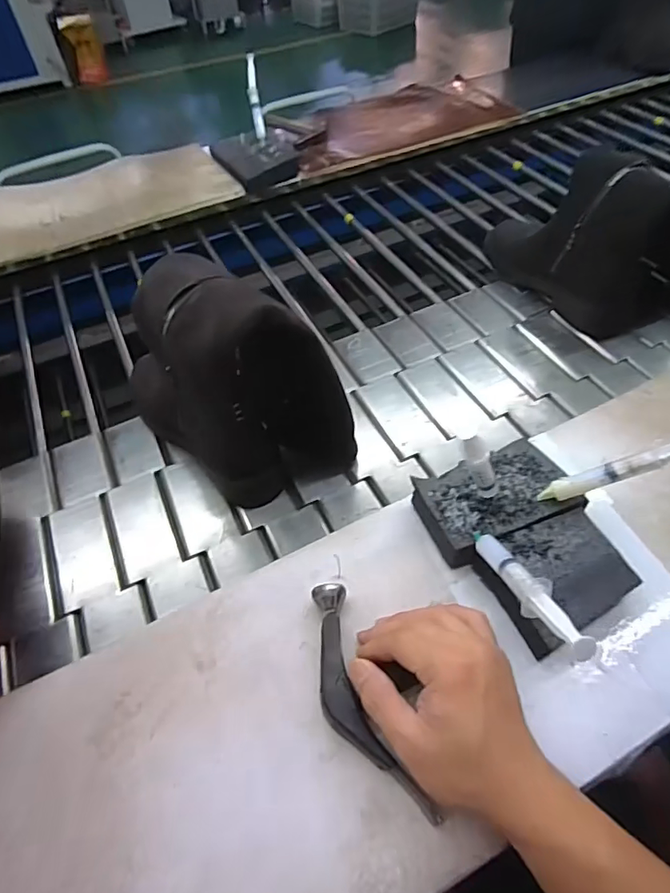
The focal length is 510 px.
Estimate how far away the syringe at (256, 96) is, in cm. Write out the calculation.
Edge pixels: (247, 53), (261, 139)
Real size ≈ 16.2 cm
Size in pixels = sqrt((261 - 247)^2 + (139 - 53)^2) = 87 px
Depth = focal length * real size / size in pixels = 510 * 16.2 / 87 = 95.0 cm
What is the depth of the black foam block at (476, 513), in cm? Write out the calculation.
Edge pixels: (427, 530), (553, 461)
Real size ≈ 12.8 cm
Size in pixels = sqrt((553 - 427)^2 + (530 - 461)^2) = 144 px
Depth = focal length * real size / size in pixels = 510 * 12.8 / 144 = 45.3 cm
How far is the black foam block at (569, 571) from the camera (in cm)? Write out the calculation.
Edge pixels: (504, 609), (606, 537)
Real size ≈ 10.2 cm
Size in pixels = sqrt((606 - 504)^2 + (609 - 537)^2) = 125 px
Depth = focal length * real size / size in pixels = 510 * 10.2 / 125 = 41.6 cm
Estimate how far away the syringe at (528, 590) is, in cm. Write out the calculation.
Edge pixels: (475, 535), (590, 658)
Real size ≈ 11.5 cm
Size in pixels = sqrt((590 - 475)^2 + (658 - 535)^2) = 168 px
Depth = focal length * real size / size in pixels = 510 * 11.5 / 168 = 34.9 cm
